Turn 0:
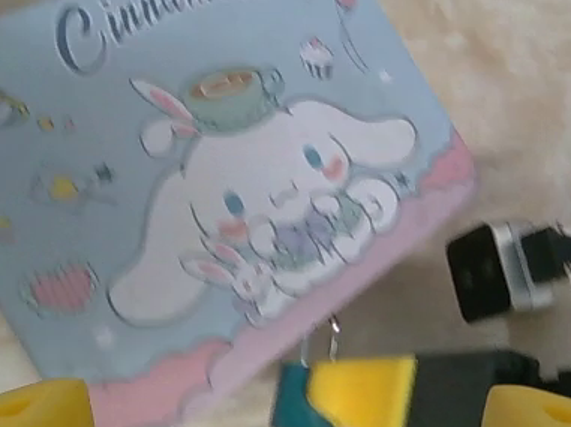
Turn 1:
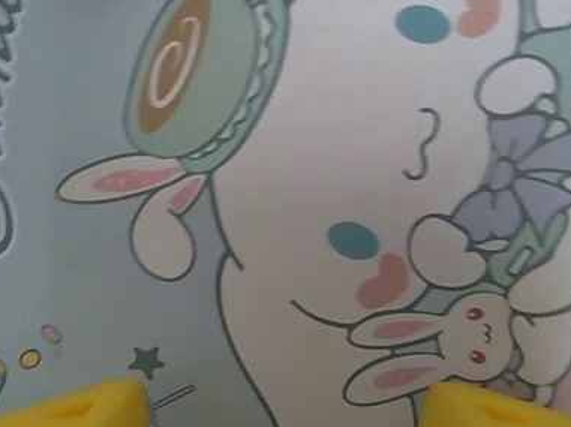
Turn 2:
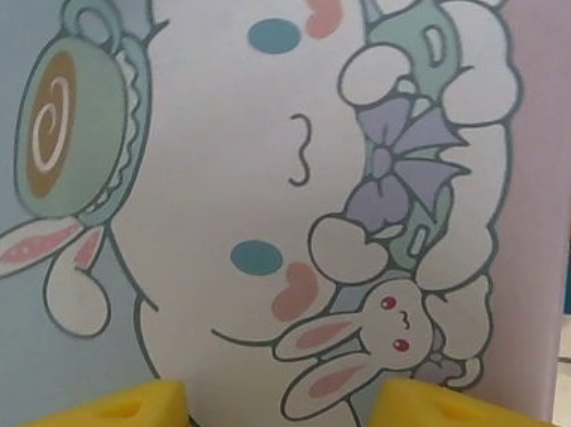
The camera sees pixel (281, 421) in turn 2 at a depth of 10 cm.
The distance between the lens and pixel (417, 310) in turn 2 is 9 cm.
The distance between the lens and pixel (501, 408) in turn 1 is 8 cm.
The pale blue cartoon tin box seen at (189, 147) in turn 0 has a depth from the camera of 18 cm.
